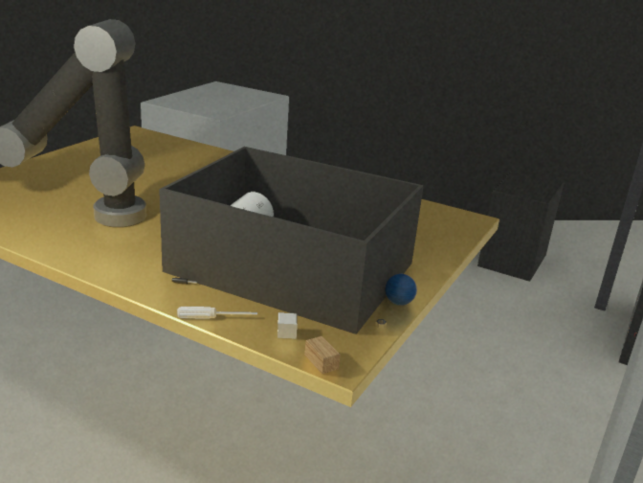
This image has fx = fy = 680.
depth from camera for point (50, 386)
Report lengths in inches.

Somewhere near 93.5 inches.

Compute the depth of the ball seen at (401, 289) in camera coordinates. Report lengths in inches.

Looks like 47.2 inches.

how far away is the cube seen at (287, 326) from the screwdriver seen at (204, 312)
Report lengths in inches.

About 5.8 inches, straight-line.

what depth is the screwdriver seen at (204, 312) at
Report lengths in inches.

About 44.6 inches from the camera.

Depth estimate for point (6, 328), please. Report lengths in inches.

Its depth is about 105.2 inches.

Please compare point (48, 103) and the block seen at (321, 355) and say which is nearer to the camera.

The nearer one is the block seen at (321, 355).

